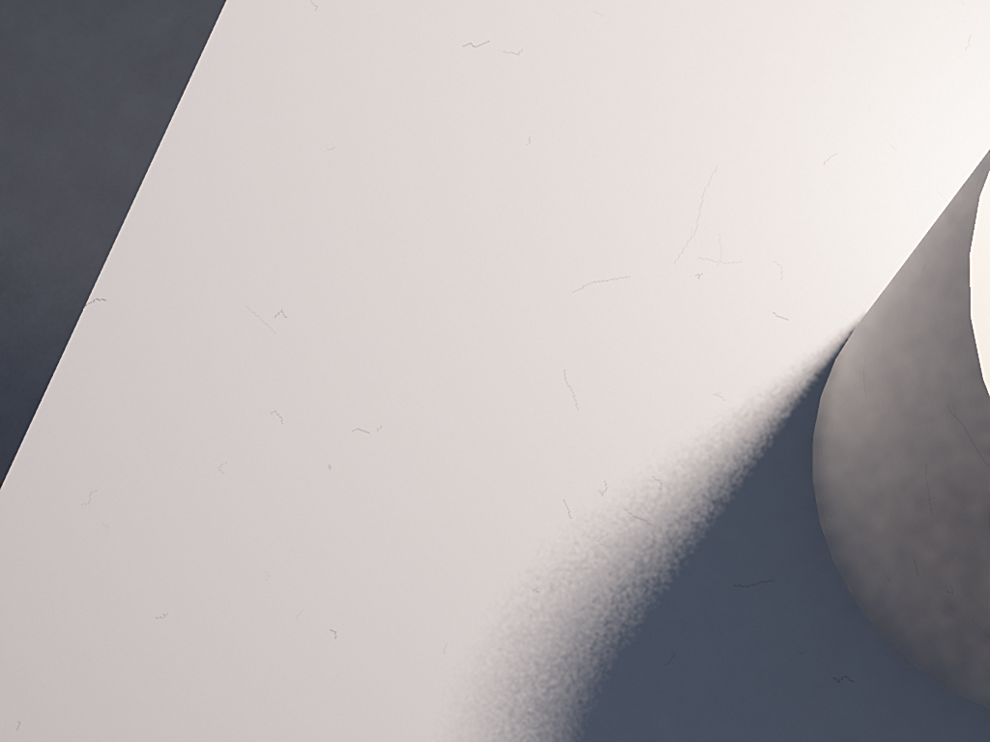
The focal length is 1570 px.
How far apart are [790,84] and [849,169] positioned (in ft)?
0.051

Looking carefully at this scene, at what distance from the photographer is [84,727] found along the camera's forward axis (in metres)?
0.207

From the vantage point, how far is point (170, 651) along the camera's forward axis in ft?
0.689

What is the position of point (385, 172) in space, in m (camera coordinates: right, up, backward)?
(-0.016, 0.029, -0.228)

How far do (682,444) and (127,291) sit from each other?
0.081 metres

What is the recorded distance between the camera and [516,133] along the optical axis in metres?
0.230

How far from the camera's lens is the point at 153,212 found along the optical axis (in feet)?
0.743

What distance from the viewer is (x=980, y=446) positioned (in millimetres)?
147

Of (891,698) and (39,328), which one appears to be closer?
(891,698)

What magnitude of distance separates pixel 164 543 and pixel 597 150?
83mm

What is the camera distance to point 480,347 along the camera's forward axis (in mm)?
221

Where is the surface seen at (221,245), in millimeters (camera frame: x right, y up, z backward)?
(-39, 18, -225)

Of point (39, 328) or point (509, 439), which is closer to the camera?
point (509, 439)

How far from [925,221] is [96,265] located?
5.285 feet

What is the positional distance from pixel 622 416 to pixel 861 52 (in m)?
0.067

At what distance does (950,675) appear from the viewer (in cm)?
20.1

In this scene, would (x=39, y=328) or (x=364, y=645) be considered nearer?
(x=364, y=645)

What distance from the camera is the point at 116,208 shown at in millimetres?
1769

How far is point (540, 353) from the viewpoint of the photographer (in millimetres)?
221

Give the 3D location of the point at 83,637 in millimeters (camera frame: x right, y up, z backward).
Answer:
(-55, -36, -211)
